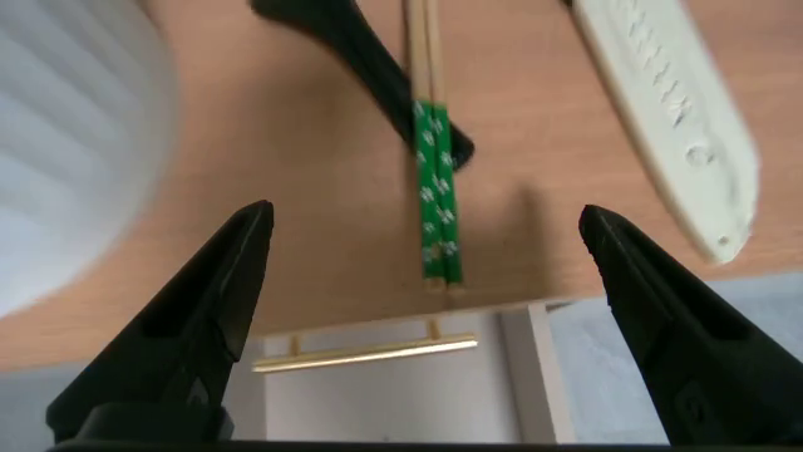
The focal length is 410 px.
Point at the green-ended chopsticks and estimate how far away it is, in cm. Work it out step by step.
Position in the image: (433, 188)
Endpoints: (417, 145), (450, 143)
Apparent size = √((450 − 417)² + (145 − 143)²) = 33 px
Actual size ≈ 1.3 cm
Depth = focal length × actual size ÷ apparent size = 410 × 1.3 ÷ 33 = 16.2 cm
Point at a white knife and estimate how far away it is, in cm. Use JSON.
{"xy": [665, 99], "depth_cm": 16.6}
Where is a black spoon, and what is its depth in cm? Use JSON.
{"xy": [356, 58], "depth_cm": 17.1}
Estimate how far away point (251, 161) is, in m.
0.165
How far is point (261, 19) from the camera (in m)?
0.196
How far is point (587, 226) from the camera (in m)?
0.120
